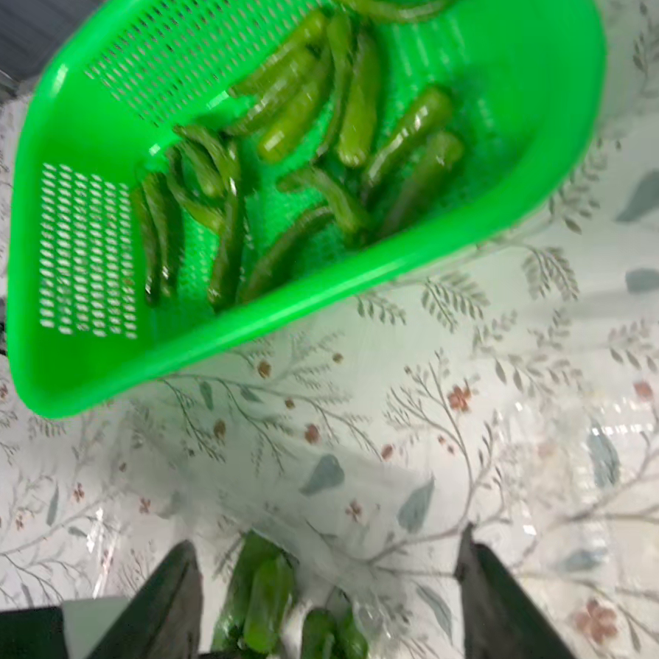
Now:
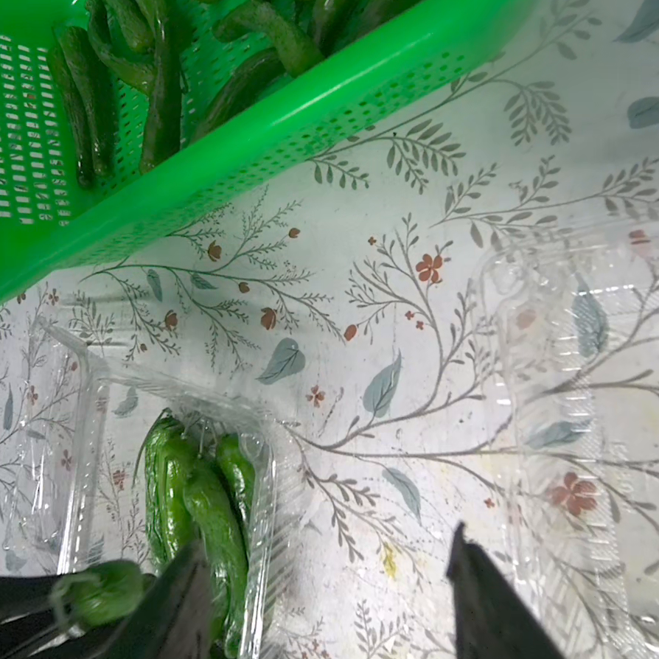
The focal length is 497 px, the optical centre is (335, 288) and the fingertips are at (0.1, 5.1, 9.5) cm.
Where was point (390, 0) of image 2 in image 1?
[425, 177]
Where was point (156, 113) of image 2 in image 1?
[224, 251]
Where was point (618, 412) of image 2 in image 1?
[633, 543]
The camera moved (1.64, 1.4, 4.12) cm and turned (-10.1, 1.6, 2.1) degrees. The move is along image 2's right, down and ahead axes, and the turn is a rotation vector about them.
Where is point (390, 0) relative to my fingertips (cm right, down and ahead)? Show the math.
Match in image 1: (425, 177)
Lens distortion: small, but non-square pixels can throw off triangulation
Depth by eye ≈ 23.0 cm
Right of the camera ≈ 2.6 cm
Down from the camera ≈ -12.4 cm
Offset = (right, down, depth) − fingertips = (2.6, -12.4, 23.0) − (0.1, 5.1, 9.5) = (2.5, -17.5, 13.5) cm
Is that point where the fingertips would close? no
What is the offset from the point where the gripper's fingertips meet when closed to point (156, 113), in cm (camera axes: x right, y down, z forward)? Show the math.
Match in image 1: (224, 251)
Lens distortion: small, but non-square pixels can throw off triangulation
Depth by eye ≈ 29.0 cm
Right of the camera ≈ -10.4 cm
Down from the camera ≈ -9.5 cm
Offset = (right, down, depth) − fingertips = (-10.4, -9.5, 29.0) − (0.1, 5.1, 9.5) = (-10.5, -14.6, 19.5) cm
Is that point where the fingertips would close? no
